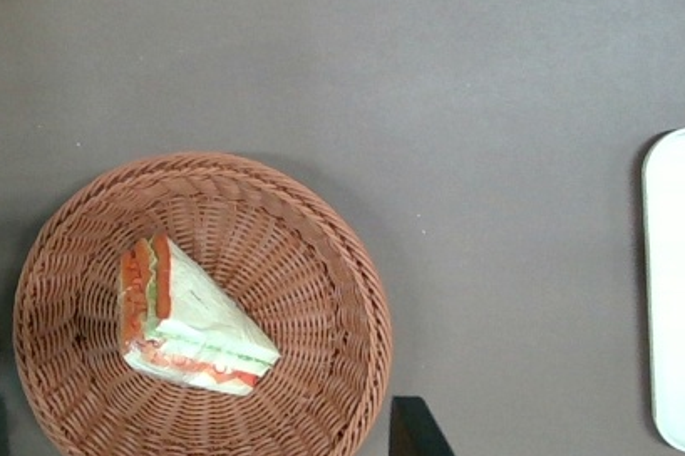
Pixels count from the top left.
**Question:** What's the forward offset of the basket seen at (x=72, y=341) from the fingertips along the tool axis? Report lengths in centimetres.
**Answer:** 36.8 centimetres ahead.

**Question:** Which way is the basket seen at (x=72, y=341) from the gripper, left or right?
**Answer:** Left, that's it.

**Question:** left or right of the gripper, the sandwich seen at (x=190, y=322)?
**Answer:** Confirmed: left.

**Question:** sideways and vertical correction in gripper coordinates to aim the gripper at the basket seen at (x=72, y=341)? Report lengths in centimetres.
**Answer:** To line the gripper up with the basket seen at (x=72, y=341) in its own frame, it should move 13.7 centimetres to the left and 13.2 centimetres down.

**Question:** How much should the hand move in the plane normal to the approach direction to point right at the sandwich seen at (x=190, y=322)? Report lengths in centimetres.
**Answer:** It's 2.8 centimetres to the left and 7.4 centimetres down.

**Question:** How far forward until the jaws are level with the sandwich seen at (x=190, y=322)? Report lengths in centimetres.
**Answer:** I'd say 25.7 centimetres.

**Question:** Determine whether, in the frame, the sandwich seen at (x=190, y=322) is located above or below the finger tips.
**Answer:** In the frame, the sandwich seen at (x=190, y=322) is above the finger tips.

